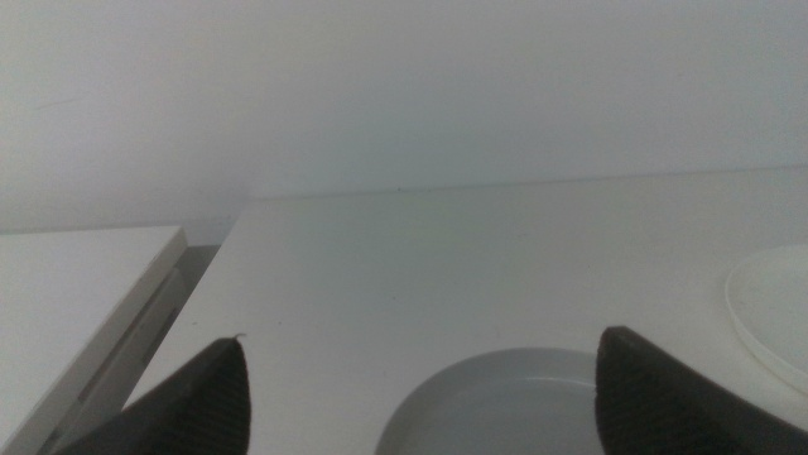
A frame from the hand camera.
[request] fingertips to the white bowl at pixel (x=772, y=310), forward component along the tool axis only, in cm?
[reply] 25.8
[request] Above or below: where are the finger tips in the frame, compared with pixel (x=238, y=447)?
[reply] above
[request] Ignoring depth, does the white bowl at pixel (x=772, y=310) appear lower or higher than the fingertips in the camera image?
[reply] higher
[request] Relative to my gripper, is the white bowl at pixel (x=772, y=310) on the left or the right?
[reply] right
